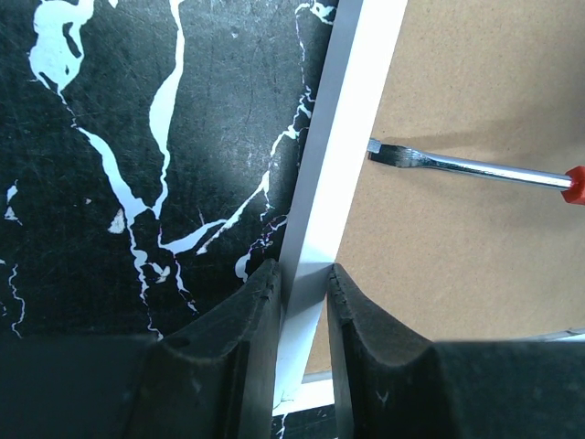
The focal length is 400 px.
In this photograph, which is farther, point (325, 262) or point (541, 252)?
point (541, 252)

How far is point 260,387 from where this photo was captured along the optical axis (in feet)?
0.345

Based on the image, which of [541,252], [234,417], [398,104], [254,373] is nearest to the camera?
[234,417]

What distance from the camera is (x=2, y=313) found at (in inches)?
4.62

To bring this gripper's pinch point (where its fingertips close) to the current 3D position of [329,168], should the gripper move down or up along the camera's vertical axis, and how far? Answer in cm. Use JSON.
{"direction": "up", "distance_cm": 3.6}

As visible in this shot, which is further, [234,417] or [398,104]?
[398,104]

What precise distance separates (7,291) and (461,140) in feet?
0.535

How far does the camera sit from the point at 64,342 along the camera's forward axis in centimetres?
3.5

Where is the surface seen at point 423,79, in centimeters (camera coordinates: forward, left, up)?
(13.8, -4.6, 5.0)

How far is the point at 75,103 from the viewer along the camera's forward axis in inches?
4.15

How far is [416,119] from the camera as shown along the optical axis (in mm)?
143

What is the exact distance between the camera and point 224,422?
63 mm

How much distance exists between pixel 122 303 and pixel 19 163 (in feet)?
0.171

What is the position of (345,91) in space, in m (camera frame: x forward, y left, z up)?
(0.123, -0.017, 0.040)

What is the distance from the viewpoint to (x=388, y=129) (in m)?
0.140

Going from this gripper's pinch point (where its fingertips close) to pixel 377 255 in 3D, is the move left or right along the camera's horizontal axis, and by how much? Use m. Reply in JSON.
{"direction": "right", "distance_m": 0.031}

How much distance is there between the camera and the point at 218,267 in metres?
0.141

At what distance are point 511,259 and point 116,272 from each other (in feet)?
0.612

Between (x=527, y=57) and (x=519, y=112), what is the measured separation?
0.071ft

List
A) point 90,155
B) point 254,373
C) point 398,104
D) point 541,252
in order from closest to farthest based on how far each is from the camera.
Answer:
point 254,373
point 90,155
point 398,104
point 541,252

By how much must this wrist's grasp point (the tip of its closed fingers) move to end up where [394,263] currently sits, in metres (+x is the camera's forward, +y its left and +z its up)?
(0.019, -0.040, 0.000)

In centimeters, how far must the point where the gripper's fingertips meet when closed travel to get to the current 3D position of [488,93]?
10.0

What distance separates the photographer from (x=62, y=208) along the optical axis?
114mm

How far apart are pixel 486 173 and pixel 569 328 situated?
200mm

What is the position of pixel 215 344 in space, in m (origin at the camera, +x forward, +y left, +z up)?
(0.074, 0.014, -0.023)

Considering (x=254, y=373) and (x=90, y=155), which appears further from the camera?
(x=90, y=155)

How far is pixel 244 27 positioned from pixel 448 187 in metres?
0.102
